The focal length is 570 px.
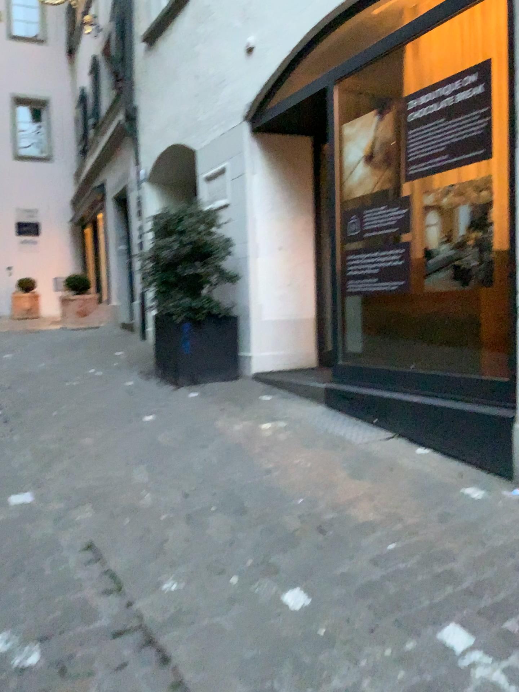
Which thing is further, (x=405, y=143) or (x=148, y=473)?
(x=405, y=143)

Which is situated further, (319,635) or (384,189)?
(384,189)

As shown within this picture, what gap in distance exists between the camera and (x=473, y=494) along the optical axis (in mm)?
2762

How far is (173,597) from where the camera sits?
6.57ft

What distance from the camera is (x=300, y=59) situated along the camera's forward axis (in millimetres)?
4453

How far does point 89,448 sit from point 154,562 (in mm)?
1344

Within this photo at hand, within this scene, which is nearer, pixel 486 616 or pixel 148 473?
pixel 486 616

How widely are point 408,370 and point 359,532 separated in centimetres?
149

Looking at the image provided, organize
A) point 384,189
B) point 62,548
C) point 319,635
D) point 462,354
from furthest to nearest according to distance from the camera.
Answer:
1. point 384,189
2. point 462,354
3. point 62,548
4. point 319,635

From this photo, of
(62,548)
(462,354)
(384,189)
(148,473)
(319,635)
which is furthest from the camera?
(384,189)

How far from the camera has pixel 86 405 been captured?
4211mm

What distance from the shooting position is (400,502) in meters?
2.69

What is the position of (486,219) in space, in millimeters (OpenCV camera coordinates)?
(1245, -652, 3129)

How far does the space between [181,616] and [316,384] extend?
293 centimetres

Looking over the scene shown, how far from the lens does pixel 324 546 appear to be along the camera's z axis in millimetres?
2324

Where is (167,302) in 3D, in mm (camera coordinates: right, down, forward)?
(-791, -310, 4992)

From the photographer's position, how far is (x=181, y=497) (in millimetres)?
2771

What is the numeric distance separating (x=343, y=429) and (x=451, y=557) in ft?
4.91

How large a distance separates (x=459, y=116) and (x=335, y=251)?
132 centimetres

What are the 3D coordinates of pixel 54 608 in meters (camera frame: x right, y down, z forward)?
(-0.68, 0.90, 1.92)

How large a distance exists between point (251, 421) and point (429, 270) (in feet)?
4.99

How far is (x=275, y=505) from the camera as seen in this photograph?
2.67m

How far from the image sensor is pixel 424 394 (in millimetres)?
3574
